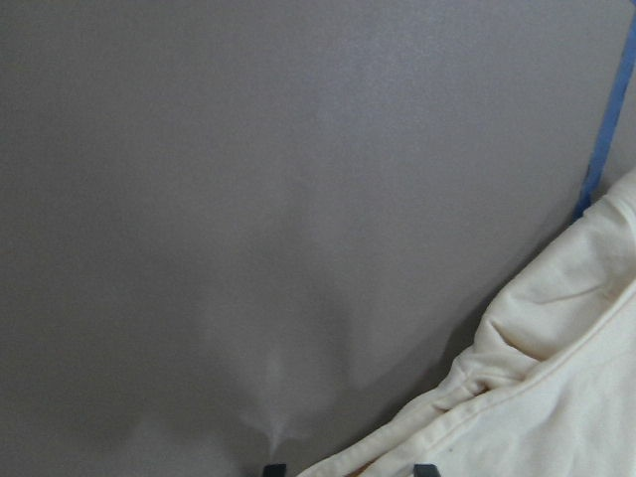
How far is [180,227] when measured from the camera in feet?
0.485

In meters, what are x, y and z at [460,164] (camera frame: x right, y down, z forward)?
(0.059, -0.032, 0.193)

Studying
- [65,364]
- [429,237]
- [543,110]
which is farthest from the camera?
[543,110]

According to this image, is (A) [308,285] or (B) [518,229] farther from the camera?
(B) [518,229]

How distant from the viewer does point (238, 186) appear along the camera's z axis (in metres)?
0.154

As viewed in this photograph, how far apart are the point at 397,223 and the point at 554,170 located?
8.6 cm

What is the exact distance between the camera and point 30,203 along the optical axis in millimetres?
134

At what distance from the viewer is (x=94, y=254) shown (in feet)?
0.462

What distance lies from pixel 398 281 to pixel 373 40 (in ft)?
0.307

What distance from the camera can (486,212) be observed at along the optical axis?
19.9 centimetres

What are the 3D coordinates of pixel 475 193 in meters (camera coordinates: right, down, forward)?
(0.067, -0.020, 0.196)

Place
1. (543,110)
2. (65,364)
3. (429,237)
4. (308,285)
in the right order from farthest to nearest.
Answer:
(543,110), (429,237), (308,285), (65,364)

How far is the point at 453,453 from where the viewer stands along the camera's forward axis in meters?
0.181

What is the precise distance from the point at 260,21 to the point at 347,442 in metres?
0.157

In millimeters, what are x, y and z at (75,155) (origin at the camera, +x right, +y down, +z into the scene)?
(-73, -26, 139)

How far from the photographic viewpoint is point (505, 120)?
0.659 ft

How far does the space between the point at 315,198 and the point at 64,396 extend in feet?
0.335

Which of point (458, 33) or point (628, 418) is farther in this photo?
point (628, 418)

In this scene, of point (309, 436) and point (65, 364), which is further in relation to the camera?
point (309, 436)

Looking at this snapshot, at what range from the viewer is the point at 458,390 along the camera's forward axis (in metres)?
0.185

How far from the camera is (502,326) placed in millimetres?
192

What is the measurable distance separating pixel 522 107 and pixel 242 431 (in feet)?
0.579

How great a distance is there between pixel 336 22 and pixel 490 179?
91mm
